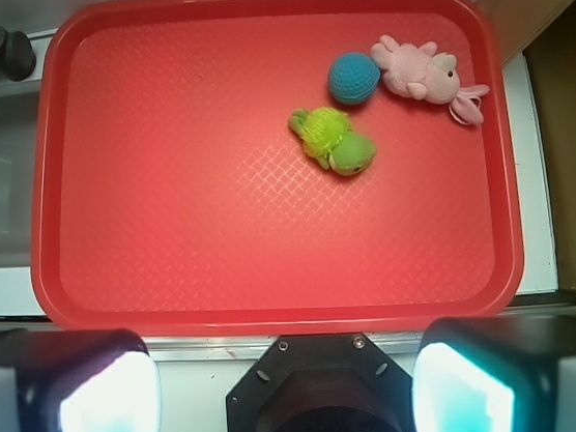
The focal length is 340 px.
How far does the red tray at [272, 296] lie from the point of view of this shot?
28.3 cm.
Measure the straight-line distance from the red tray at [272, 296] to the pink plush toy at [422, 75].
22.0 cm.
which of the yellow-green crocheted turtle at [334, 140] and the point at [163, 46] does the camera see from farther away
The point at [163, 46].
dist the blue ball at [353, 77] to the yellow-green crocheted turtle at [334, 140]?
5.4 cm.
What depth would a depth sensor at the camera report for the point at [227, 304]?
28.3 cm.
